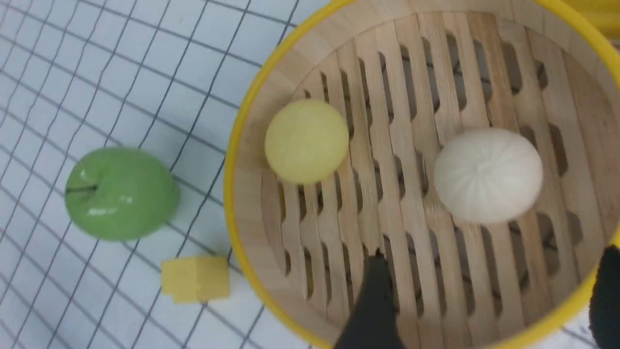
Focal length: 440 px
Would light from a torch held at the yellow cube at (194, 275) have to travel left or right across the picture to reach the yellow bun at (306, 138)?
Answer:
Right.
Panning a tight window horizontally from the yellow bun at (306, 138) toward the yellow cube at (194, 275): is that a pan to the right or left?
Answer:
Left.
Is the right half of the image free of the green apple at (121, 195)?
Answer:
Yes.
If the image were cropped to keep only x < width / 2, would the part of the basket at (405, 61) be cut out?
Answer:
Yes.
